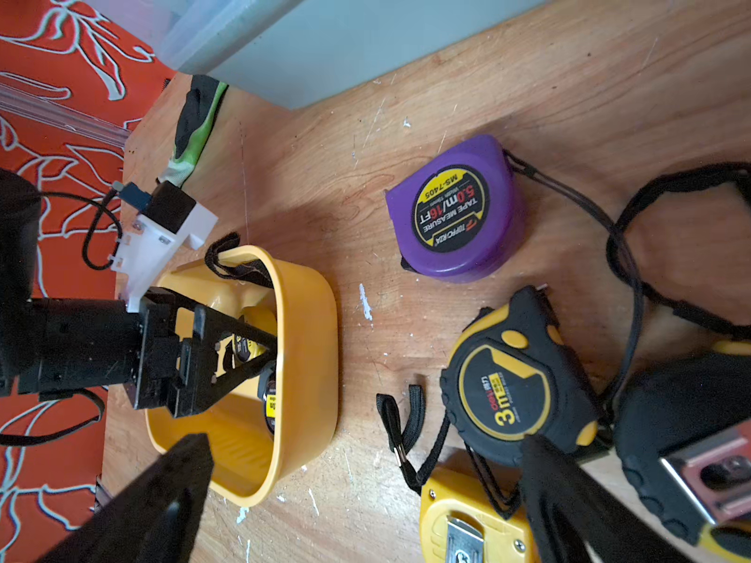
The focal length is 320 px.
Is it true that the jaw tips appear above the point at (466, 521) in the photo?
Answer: Yes.
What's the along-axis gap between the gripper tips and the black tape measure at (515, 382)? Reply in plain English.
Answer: Ignoring sideways offset, the black tape measure at (515, 382) is ahead of the fingertips along the gripper's pointing direction by 4.2 cm.
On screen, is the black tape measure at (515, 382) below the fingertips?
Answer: No.
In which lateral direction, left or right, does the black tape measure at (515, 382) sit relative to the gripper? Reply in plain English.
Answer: Compared with the jaws, the black tape measure at (515, 382) is off to the right.
